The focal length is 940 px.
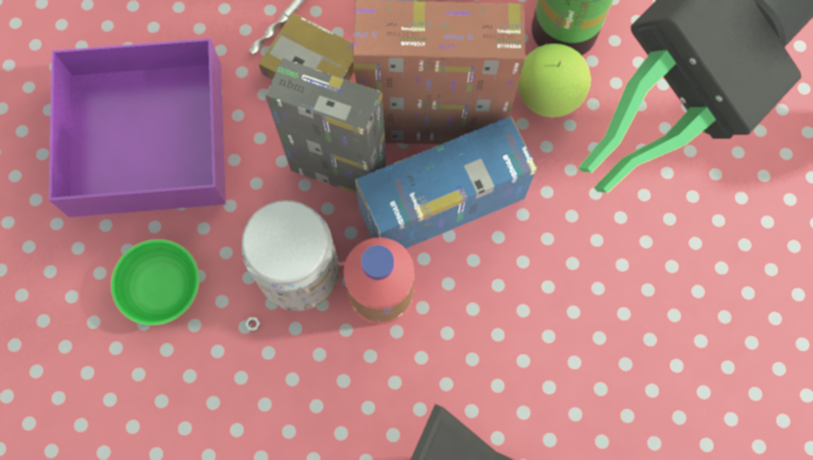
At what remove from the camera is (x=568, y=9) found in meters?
0.956

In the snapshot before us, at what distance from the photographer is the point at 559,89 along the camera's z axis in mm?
975

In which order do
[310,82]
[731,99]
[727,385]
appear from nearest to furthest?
[731,99] < [310,82] < [727,385]

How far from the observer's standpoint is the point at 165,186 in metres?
1.011

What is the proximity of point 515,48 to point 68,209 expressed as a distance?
49.2 centimetres

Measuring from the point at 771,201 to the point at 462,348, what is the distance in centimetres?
37.0

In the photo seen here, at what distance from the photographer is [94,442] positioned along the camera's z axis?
0.939 metres

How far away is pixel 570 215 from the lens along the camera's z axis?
3.301 feet

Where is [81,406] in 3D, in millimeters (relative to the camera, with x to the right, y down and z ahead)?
(-327, 178, 949)

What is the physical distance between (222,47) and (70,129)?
0.189m

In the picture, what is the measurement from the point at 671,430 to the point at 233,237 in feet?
1.616

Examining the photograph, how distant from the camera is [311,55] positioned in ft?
3.369

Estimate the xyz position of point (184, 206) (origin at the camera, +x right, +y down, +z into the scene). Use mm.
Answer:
(-237, -25, 1003)

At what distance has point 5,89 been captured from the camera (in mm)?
1045

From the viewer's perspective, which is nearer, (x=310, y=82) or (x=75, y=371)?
(x=310, y=82)

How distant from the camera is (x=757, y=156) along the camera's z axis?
3.364ft

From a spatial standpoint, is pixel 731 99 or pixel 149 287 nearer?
pixel 731 99
